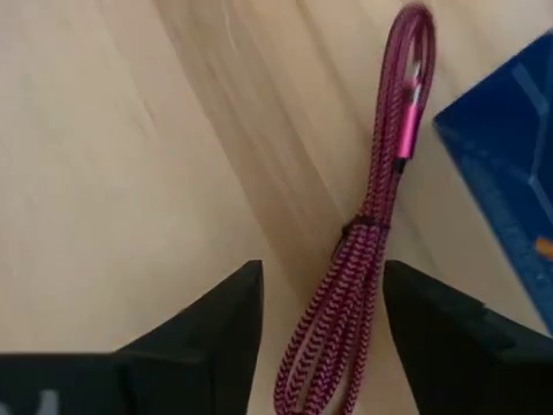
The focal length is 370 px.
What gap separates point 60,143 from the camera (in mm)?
141

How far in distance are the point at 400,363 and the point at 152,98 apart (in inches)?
5.44

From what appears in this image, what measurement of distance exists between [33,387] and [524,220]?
143mm

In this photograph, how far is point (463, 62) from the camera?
15.2 centimetres

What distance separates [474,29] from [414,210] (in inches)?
3.21

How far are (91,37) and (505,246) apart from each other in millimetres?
180

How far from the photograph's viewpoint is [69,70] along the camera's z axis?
0.144 metres

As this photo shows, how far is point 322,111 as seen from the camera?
14.8cm

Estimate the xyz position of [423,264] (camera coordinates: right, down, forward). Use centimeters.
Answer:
(5.8, 2.2, 14.4)

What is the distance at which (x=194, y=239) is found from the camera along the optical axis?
0.459 ft

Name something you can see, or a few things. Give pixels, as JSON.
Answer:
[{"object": "dark red cable", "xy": [371, 219]}]

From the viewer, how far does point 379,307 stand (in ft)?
0.458

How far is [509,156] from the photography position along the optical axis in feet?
0.384

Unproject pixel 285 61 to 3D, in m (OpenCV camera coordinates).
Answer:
(0.004, -0.058, 0.149)

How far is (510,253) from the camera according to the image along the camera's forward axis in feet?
0.467
